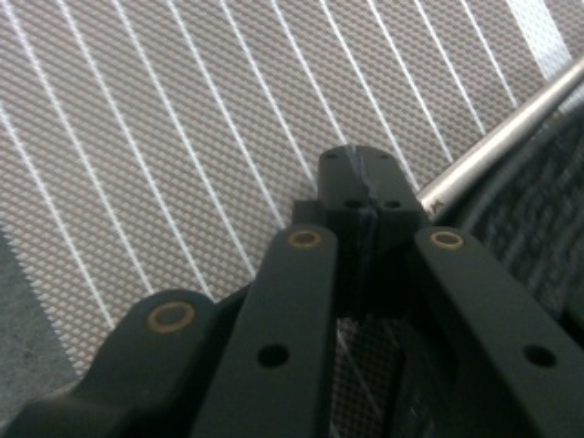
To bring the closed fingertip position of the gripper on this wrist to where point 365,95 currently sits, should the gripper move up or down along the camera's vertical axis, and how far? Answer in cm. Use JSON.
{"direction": "up", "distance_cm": 2.9}

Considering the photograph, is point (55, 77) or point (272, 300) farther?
point (55, 77)

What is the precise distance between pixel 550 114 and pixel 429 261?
0.07 meters

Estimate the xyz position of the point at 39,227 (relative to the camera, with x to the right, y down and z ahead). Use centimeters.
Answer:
(-6.3, 0.2, 10.5)

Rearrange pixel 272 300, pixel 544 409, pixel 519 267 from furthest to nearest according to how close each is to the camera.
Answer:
pixel 519 267
pixel 272 300
pixel 544 409

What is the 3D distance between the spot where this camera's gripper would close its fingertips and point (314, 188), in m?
0.009

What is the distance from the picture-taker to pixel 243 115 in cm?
10.7

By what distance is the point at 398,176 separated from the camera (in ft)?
0.30

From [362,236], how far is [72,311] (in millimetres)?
76

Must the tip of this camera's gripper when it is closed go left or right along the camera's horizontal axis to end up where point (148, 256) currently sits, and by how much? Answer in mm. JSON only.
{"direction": "left", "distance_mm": 51}

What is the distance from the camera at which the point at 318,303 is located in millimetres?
63

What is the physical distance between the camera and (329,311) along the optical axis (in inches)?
2.42

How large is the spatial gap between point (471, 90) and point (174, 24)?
0.272 ft

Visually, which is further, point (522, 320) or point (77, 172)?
point (77, 172)

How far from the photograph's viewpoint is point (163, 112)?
0.11m

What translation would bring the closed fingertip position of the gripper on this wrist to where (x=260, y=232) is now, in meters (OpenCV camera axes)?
(-0.023, 0.008, 0.000)

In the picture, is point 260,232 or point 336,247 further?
point 260,232

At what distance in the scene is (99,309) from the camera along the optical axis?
10.5cm

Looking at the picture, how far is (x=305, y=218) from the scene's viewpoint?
9.1 centimetres

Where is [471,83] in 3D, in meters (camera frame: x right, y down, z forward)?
(0.051, -0.039, 0.108)

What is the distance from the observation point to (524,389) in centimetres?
4.6

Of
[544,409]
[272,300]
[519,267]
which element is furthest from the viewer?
[519,267]

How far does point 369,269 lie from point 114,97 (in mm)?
78

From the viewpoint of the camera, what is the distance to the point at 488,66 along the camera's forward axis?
10.8 cm

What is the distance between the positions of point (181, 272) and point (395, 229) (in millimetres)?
57

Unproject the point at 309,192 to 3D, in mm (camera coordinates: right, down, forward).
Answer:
(5, -7, 107)

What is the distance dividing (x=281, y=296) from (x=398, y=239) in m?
0.03
